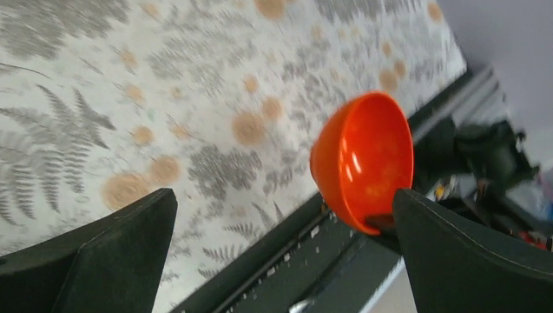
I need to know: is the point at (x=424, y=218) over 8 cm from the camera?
Yes.
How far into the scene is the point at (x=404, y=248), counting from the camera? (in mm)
The point at (x=404, y=248) sits about 134 mm away.
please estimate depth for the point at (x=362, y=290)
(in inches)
18.4 in.
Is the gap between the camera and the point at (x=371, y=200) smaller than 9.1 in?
No.
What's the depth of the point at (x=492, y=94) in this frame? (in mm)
The depth is 723 mm.
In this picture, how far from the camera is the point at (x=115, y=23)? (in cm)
That's 36.9 cm.
